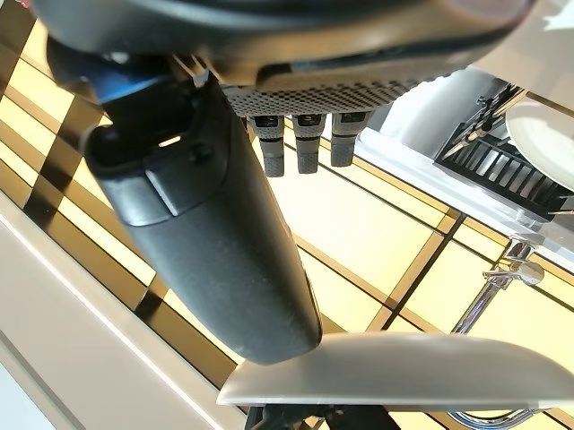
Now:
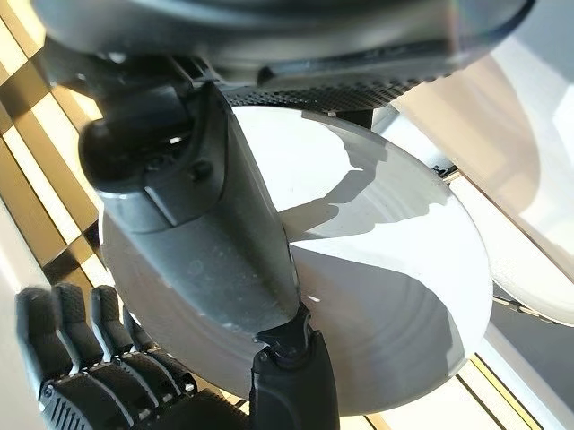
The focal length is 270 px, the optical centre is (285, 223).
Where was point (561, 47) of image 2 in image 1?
out of view
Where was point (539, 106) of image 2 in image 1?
out of view
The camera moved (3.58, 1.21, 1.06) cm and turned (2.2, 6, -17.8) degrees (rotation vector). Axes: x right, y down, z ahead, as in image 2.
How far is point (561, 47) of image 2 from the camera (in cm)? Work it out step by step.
Same point in image 1: out of view, so can't triangulate
Depth by eye ≈ 9.8 cm
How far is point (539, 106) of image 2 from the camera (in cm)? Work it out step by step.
Same point in image 1: out of view, so can't triangulate
Depth by eye ≈ 11.4 cm
